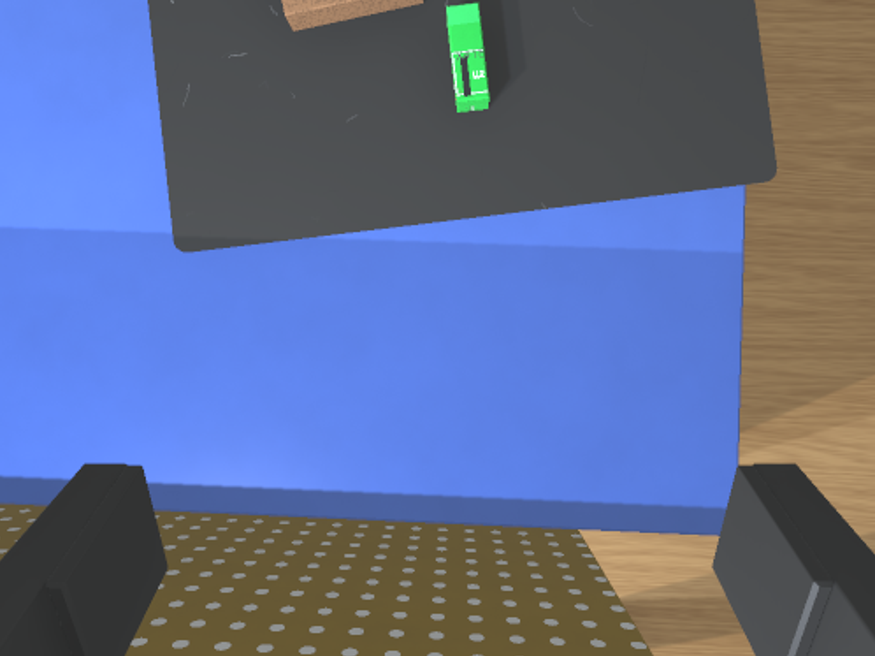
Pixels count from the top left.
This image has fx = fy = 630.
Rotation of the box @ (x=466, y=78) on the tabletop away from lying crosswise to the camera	84 degrees
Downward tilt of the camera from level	88 degrees
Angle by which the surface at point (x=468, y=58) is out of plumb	90 degrees
